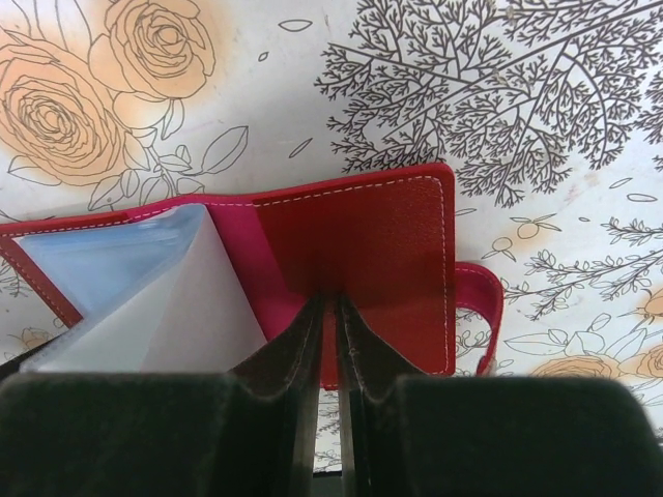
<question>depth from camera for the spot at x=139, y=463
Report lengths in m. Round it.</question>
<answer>Its depth is about 0.03 metres.</answer>
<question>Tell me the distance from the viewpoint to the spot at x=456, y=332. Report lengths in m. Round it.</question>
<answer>Depth: 0.17 metres.</answer>
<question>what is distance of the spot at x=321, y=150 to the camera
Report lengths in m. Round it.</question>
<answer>0.12 metres or so.</answer>
